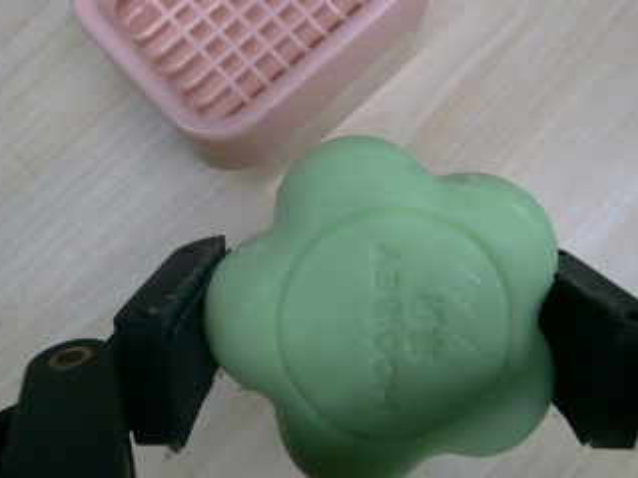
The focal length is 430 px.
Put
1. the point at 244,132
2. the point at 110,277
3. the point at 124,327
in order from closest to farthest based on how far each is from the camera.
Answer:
the point at 124,327, the point at 244,132, the point at 110,277

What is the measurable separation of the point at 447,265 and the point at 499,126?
5.28 inches

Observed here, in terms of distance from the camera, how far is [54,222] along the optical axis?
0.173 m

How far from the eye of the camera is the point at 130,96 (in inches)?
6.99

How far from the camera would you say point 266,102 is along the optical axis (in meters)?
0.145

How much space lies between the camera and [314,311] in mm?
71

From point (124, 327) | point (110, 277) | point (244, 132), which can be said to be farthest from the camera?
point (110, 277)

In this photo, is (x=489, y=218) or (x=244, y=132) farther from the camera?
(x=244, y=132)

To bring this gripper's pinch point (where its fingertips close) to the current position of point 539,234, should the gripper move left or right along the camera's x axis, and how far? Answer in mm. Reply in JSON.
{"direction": "right", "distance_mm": 26}

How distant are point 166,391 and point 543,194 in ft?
0.545

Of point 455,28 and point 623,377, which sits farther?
point 455,28

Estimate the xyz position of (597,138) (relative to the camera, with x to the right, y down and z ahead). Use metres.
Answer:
(0.118, -0.043, 0.180)

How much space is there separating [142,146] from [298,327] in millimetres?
136

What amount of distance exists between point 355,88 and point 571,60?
0.309 feet

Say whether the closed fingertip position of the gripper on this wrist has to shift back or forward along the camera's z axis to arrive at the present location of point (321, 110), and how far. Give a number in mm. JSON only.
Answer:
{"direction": "forward", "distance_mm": 66}

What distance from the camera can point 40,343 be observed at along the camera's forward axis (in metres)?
0.170

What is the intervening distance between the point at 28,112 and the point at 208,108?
0.078m

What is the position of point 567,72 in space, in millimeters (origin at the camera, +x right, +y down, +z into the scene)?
(107, -71, 182)

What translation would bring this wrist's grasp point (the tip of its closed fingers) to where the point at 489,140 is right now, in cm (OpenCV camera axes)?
(5.9, -4.8, 6.7)

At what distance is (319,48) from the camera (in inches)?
5.77

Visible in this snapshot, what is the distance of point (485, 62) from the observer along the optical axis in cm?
18.1

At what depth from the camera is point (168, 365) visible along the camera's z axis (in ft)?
0.222

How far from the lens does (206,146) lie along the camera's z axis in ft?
0.490

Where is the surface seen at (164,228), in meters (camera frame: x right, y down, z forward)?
(-0.062, -0.004, 0.174)

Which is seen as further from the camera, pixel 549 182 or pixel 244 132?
pixel 549 182

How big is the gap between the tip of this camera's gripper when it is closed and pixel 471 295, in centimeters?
4.4

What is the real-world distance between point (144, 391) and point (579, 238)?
0.175m
